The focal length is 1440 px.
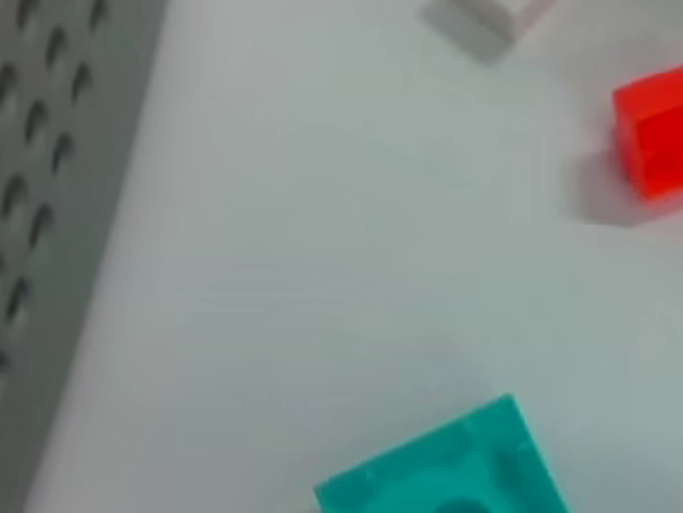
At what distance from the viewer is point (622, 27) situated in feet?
0.76

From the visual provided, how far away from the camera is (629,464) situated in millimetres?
211

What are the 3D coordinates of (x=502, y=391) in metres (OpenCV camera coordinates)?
(0.024, 0.020, 0.217)

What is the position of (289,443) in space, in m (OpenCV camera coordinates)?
(-0.008, 0.028, 0.218)

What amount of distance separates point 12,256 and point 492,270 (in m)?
0.07

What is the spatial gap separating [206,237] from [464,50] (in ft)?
0.17

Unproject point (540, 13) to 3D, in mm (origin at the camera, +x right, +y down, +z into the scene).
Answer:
(32, -39, 234)

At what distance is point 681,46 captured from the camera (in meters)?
0.23

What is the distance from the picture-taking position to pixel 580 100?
0.23 meters

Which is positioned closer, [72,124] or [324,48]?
[72,124]

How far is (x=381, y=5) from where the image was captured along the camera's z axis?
238mm

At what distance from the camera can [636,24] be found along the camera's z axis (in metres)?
0.23

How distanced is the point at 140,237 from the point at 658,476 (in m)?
0.09

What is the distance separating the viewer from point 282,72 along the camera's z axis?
0.24 m

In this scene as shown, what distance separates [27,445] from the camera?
0.663ft

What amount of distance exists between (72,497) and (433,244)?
0.07 metres

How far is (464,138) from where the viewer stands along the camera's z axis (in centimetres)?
23.0

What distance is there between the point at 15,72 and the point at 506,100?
84 millimetres

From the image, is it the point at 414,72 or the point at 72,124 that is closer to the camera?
the point at 72,124

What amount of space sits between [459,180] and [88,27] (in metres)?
0.06
